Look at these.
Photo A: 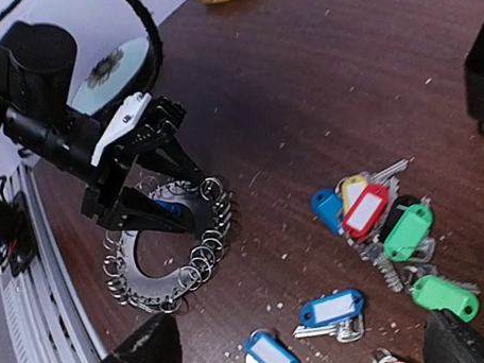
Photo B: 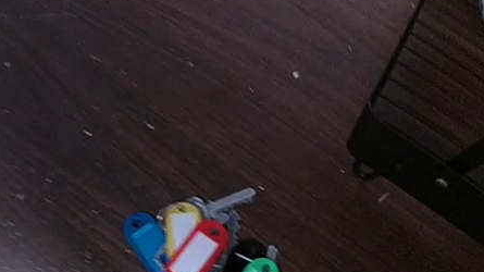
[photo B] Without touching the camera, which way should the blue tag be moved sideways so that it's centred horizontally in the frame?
right
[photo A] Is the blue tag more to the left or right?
right
